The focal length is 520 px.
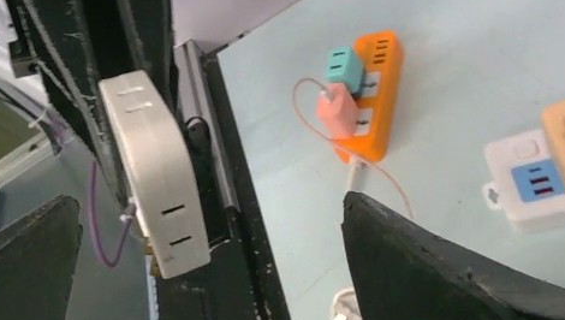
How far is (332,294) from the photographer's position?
498 mm

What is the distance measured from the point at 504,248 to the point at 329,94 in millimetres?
208

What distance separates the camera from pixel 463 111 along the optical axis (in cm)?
54.4

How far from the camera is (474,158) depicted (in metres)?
0.51

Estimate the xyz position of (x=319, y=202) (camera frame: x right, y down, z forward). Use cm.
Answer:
(3.7, 4.5, 56.4)

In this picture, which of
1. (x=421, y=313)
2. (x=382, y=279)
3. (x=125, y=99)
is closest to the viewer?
(x=421, y=313)

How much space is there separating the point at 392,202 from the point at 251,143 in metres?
0.21

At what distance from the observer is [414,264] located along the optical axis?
0.328 ft

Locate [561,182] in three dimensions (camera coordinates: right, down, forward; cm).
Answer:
(21.4, 1.7, 43.2)

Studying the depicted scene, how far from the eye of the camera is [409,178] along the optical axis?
53.1 centimetres

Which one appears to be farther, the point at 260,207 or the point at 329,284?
the point at 260,207

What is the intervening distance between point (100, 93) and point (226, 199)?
449 mm

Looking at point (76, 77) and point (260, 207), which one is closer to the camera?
point (76, 77)

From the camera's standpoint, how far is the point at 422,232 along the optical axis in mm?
112

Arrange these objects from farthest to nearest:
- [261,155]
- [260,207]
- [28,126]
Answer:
1. [28,126]
2. [261,155]
3. [260,207]

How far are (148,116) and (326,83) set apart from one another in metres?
0.52

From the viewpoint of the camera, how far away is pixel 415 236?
111 millimetres

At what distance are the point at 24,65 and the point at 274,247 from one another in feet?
1.24

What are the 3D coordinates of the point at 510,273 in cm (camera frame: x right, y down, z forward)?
(3.8, 1.9, 9.3)

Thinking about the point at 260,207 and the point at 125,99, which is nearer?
the point at 125,99

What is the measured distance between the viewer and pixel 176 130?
5.80 inches

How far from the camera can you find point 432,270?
93mm

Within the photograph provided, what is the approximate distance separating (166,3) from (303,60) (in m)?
0.51
